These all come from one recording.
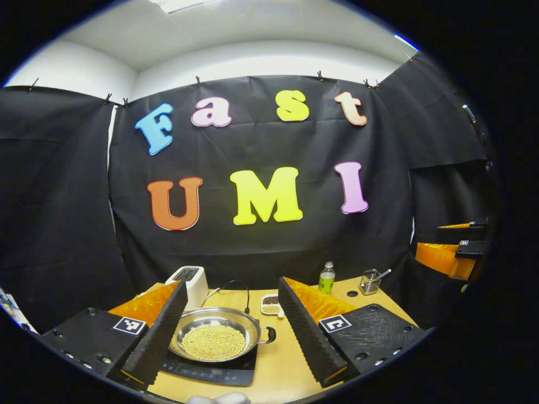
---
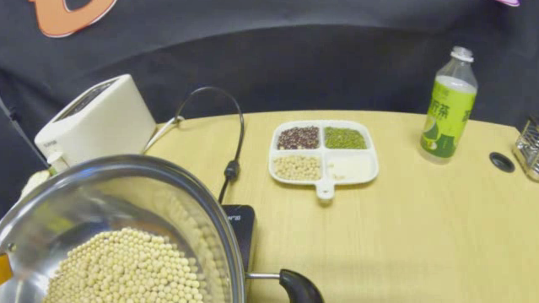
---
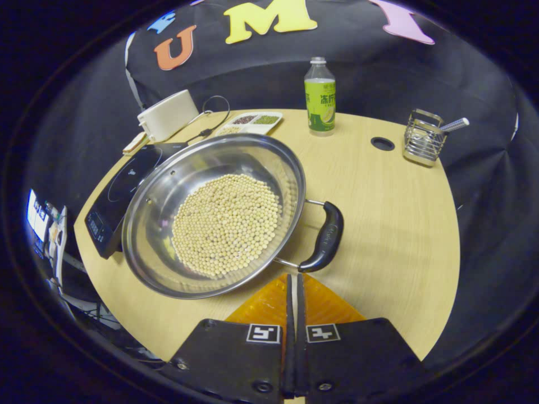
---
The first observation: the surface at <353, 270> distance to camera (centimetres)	85.6
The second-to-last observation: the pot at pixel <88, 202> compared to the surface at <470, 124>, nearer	pot at pixel <88, 202>
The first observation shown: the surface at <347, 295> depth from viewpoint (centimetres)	62.1
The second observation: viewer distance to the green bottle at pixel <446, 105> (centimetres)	31.8
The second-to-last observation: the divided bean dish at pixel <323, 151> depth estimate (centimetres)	39.8
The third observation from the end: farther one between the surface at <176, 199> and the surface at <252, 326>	surface at <176, 199>
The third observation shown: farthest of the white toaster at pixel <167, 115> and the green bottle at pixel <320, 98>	white toaster
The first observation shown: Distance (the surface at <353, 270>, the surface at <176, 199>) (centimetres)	104.1
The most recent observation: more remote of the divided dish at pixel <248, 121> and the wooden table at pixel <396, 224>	divided dish
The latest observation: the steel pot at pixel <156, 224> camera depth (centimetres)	25.7
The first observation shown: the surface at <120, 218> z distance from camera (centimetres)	75.3
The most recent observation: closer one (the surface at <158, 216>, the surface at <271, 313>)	surface at <271, 313>
